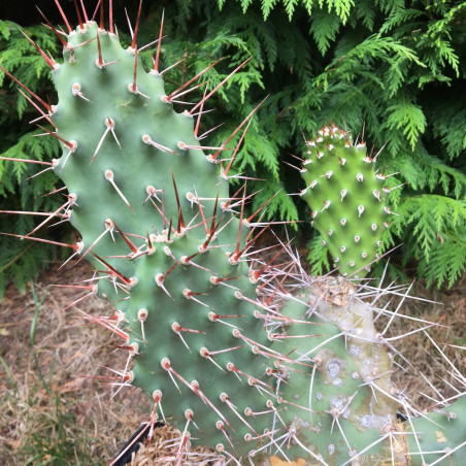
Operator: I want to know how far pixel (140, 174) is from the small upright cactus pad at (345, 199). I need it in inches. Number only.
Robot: 4.4
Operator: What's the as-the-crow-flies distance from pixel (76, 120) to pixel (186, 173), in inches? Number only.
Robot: 2.0
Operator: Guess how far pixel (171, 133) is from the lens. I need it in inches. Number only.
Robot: 12.2
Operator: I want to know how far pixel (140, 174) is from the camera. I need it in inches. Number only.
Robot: 12.1
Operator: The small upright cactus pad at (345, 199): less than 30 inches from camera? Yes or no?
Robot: Yes.
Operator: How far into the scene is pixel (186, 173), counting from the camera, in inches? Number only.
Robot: 12.5
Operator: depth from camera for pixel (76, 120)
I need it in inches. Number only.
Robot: 11.8
